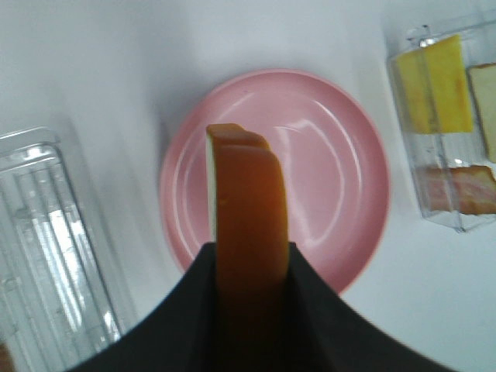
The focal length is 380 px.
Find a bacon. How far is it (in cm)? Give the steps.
Location: (474, 182)
Endpoints: (457, 167), (457, 209)
Size in pixels = 209 - 167 = 42 px
Physical size ~ 3.9 cm
Depth = focal length * physical size / size in pixels = 380 * 3.9 / 42 = 35.3 cm
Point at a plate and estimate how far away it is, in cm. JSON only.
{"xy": [324, 141], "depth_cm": 35.6}
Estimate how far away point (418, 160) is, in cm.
38.8
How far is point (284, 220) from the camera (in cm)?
9.8
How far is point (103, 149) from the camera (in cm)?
30.2
